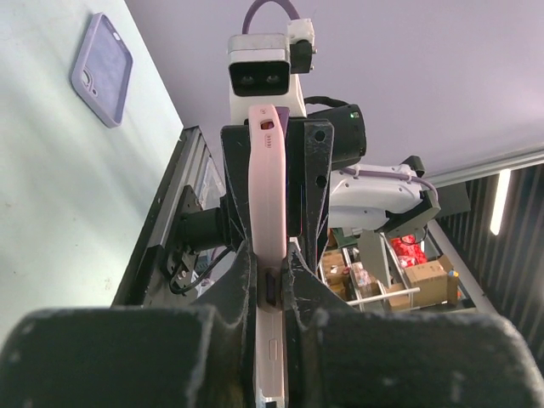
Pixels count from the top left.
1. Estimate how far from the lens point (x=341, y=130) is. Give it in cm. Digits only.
32.5
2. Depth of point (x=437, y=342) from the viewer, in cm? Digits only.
3.2
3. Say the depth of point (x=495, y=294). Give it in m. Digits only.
4.110
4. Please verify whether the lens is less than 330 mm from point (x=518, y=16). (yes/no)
no
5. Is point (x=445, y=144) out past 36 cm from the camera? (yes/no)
yes
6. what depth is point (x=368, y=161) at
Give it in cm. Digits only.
82.5
